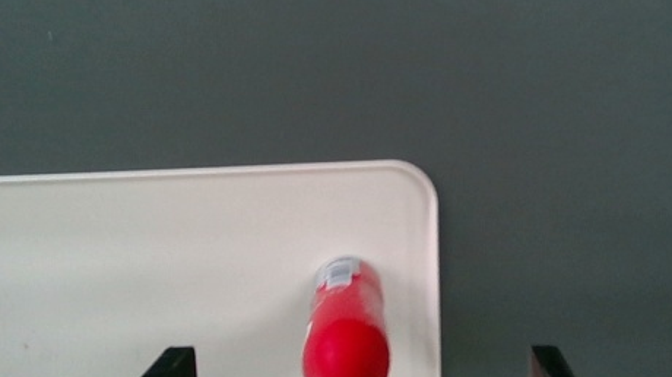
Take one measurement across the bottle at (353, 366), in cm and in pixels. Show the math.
Physical size ≈ 4.2 cm
Edge pixels: (303, 366), (387, 366)
Apparent size = 387 - 303 = 84 px
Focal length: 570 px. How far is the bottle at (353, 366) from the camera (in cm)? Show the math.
Distance from the camera = focal length × physical size / apparent size = 570 × 4.2 / 84 = 28.5 cm
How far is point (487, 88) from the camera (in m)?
0.402
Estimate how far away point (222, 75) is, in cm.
38.3
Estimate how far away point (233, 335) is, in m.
0.413
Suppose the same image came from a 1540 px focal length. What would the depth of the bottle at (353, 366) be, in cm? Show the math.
Distance from the camera = focal length × physical size / apparent size = 1540 × 4.2 / 84 = 77.0 cm
